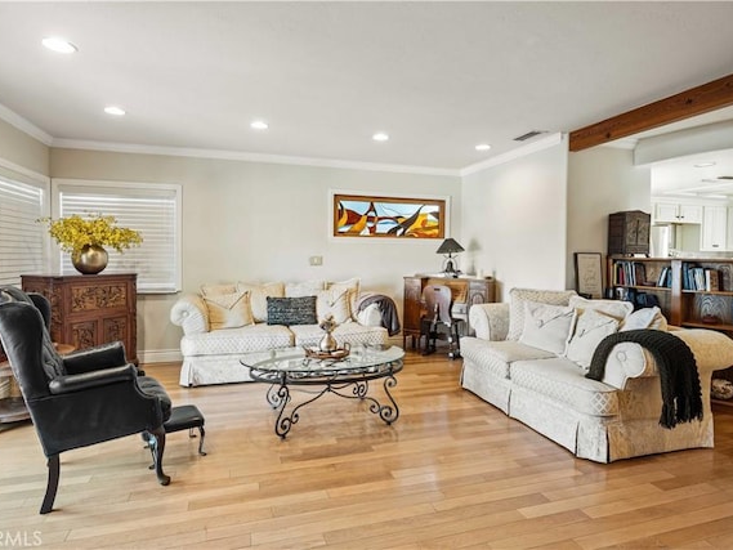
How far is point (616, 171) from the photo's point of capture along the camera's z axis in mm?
4731

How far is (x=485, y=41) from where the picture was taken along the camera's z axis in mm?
2549

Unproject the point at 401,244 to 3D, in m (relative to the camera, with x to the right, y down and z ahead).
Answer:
(0.49, -0.44, 6.04)

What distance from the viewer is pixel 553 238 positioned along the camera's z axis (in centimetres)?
460

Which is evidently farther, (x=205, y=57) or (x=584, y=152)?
(x=584, y=152)

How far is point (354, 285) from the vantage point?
5.21 m

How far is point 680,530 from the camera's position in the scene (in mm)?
2067

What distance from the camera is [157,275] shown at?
5.00 metres

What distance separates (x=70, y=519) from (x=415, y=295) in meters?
4.28

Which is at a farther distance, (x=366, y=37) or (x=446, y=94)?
(x=446, y=94)

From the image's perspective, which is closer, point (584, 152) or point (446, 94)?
point (446, 94)

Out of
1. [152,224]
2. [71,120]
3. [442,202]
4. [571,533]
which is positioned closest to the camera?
[571,533]

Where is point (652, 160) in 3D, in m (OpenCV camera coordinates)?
(3.05, -1.23, 4.64)

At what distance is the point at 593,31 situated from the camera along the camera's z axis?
2.45 m

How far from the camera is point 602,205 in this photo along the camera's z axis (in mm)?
4665

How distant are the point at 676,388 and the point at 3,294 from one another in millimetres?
3862

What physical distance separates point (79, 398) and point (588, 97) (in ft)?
13.3

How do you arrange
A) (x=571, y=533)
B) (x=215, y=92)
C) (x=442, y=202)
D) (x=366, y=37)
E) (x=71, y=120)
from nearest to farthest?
(x=571, y=533) < (x=366, y=37) < (x=215, y=92) < (x=71, y=120) < (x=442, y=202)

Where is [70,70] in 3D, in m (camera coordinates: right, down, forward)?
(-2.07, -1.43, 2.88)

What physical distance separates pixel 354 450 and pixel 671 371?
6.59 ft

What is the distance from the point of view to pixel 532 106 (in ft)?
12.0

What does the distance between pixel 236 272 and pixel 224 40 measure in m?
3.19

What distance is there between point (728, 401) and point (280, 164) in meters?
5.20
